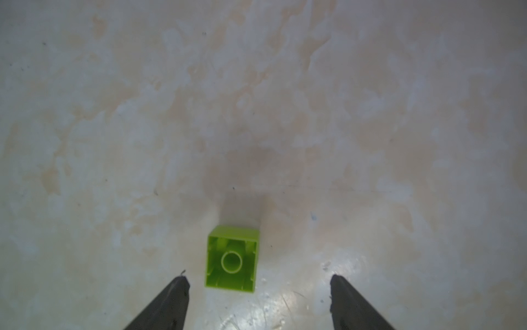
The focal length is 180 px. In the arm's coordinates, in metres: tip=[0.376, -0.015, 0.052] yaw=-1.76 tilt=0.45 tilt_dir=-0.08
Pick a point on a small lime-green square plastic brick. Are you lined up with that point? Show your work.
Small lime-green square plastic brick: pixel (231, 259)
Spot straight below the gripper: (263, 247)
Offset right in the image ≈ -0.020 m
Offset up in the image ≈ -0.002 m
Image right, in the arm's axes = (cos(yaw), sin(yaw)) = (cos(-1.76), sin(-1.76)) = (-0.188, -0.982)
Image up, in the arm's axes = (-sin(yaw), cos(yaw)) = (0.982, -0.188)
Move = offset right × image right + offset up × image up = -0.020 × (-0.188, -0.982) + (-0.002) × (0.982, -0.188) = (0.002, 0.020) m
New position = tip + move = (0.376, -0.015) + (0.002, 0.020) = (0.378, 0.005) m
Length of the move = √(0.002² + 0.020²) = 0.02010 m
Lined up (within 0.02 m)? 0.02010 ≥ 0.02, so no
